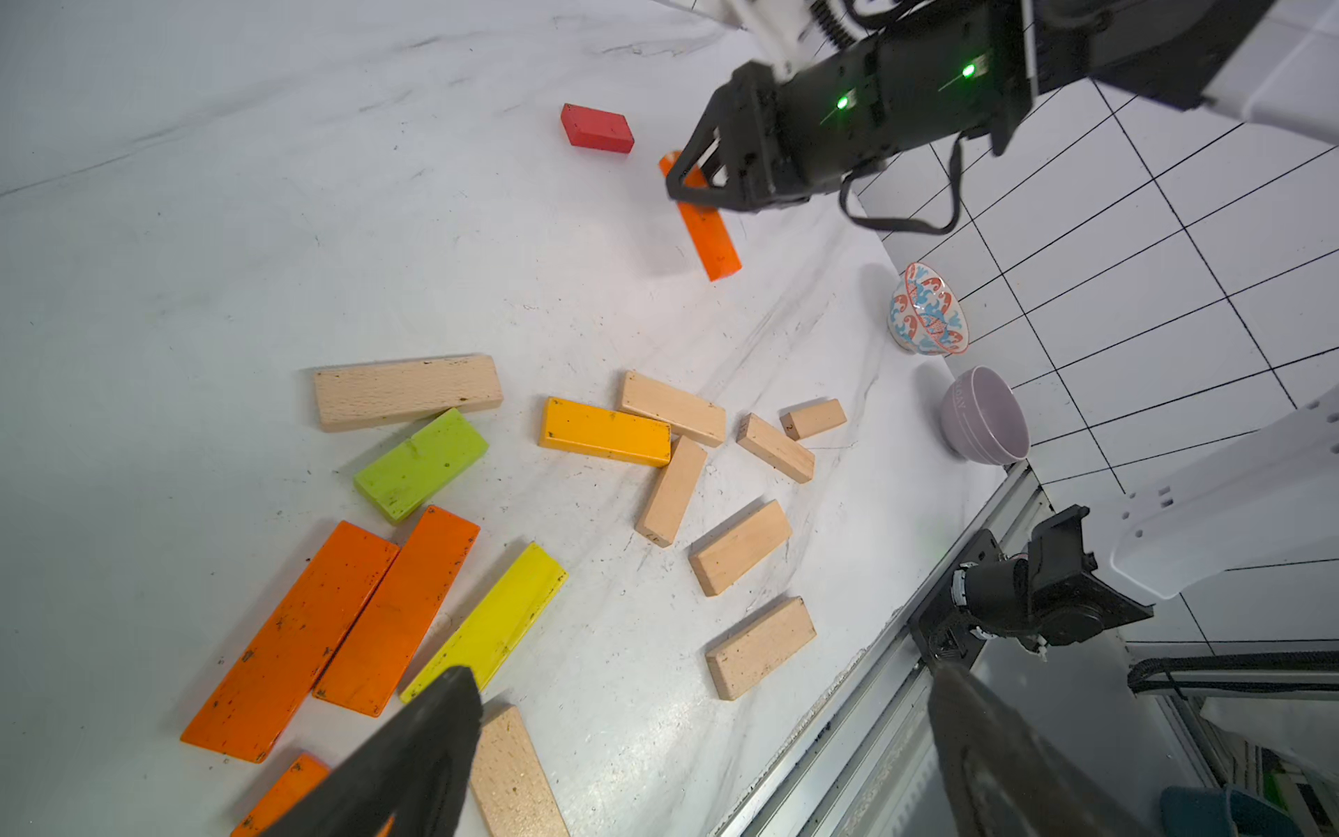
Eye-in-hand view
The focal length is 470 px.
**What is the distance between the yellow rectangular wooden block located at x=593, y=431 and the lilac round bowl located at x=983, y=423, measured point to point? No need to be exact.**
44 cm

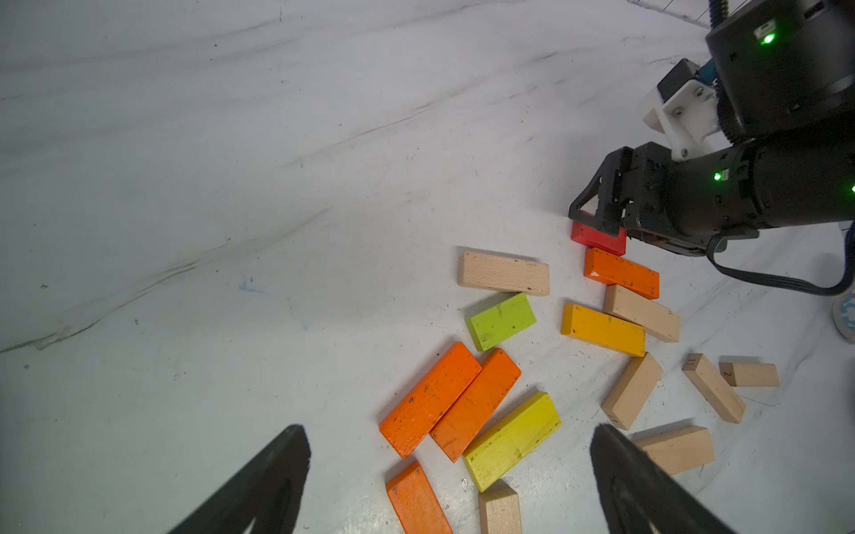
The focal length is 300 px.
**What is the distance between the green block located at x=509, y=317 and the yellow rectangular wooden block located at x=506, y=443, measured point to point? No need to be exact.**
10 cm

